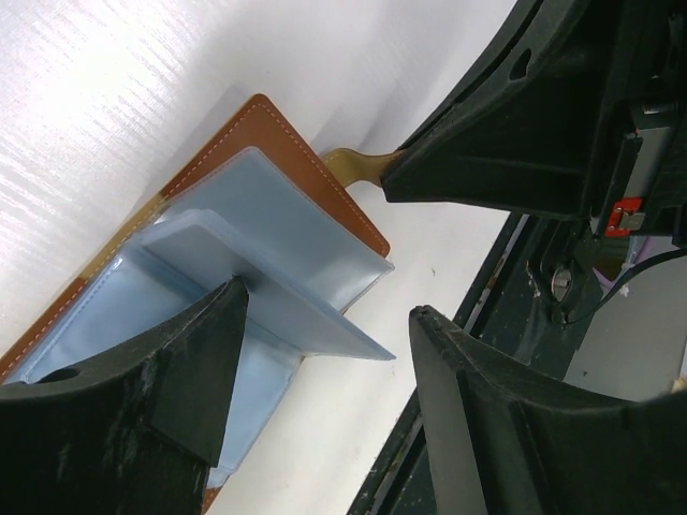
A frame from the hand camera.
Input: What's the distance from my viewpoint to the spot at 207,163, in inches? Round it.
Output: ~7 inches
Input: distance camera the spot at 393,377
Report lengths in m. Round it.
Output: ~0.25 metres
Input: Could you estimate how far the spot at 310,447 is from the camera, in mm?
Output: ~222 millimetres
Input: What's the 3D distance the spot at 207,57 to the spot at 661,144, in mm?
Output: ~167 millimetres
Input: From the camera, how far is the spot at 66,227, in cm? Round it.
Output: ~15 centimetres
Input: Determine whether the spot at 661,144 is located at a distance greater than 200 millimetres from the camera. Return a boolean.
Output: false
